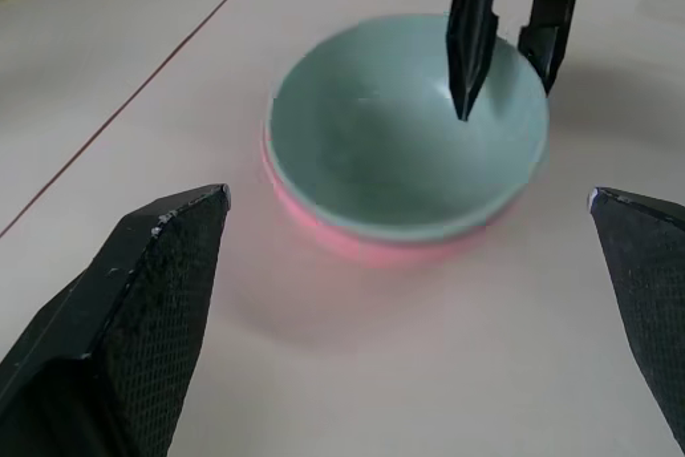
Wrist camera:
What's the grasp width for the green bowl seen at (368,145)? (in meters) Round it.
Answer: 0.12 m
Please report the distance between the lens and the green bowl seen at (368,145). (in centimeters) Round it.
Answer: 28 cm
